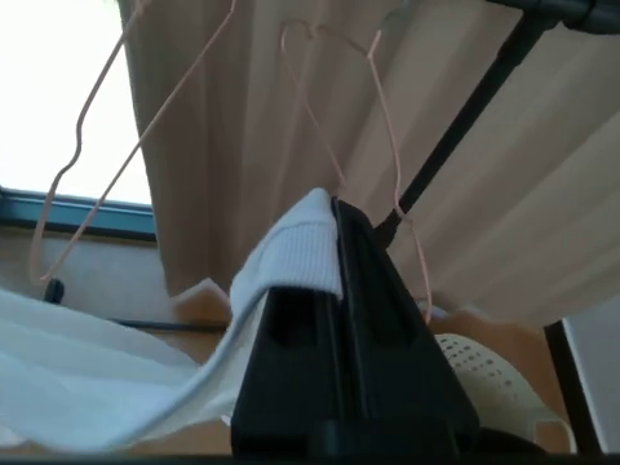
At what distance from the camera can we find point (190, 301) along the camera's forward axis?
1.316 m

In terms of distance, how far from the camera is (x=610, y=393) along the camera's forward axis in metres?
1.318

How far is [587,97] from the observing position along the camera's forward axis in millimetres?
653

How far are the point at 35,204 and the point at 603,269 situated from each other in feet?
5.690

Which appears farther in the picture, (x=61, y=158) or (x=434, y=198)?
(x=61, y=158)

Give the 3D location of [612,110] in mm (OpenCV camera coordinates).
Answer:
(488, -197, 677)

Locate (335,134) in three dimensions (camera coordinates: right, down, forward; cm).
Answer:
(4.5, -17.5, 74.8)

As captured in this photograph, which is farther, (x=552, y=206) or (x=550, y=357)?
(x=550, y=357)

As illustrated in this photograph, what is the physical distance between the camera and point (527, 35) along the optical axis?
0.341 meters

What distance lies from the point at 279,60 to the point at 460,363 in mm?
1035

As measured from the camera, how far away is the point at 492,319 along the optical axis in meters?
1.563

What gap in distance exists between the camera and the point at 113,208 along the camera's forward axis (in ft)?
4.355

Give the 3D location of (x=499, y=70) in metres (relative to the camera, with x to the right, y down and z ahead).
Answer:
(0.166, -0.143, 0.368)

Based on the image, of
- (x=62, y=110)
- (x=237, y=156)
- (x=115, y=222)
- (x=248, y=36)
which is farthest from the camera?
(x=115, y=222)

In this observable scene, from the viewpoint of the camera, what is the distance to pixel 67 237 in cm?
131.6

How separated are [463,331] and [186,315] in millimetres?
970

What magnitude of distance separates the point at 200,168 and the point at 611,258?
109.9 centimetres

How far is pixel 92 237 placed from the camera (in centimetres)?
133.4

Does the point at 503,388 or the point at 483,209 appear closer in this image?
the point at 483,209

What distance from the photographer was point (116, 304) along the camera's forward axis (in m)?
1.251

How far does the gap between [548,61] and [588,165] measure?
0.942 feet

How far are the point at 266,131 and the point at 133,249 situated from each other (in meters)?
0.841

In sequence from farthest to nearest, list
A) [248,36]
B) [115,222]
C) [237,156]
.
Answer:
[115,222] > [237,156] > [248,36]
